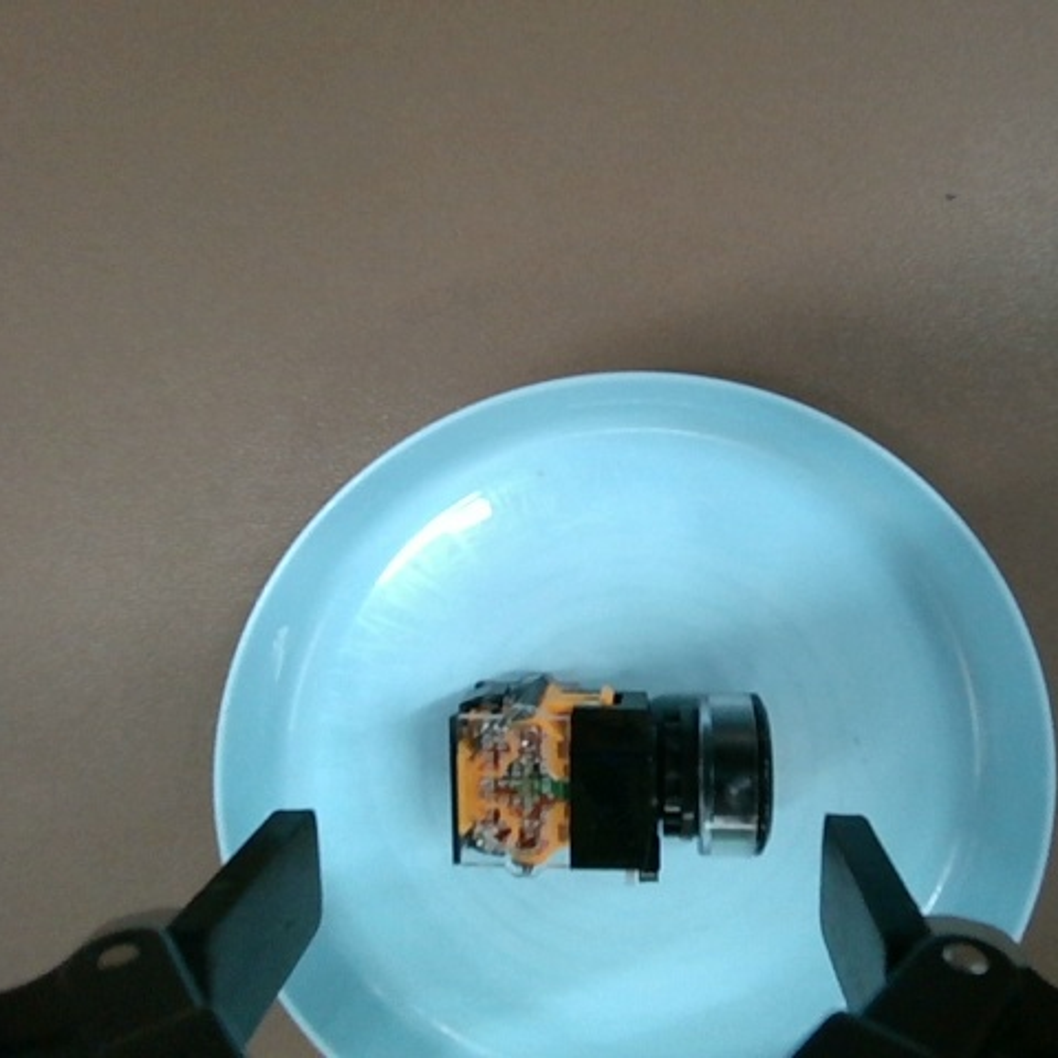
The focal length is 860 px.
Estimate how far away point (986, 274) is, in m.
0.199
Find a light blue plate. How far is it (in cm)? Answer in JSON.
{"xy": [629, 530], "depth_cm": 19.5}
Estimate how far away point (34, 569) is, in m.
0.199
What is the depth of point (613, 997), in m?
0.207
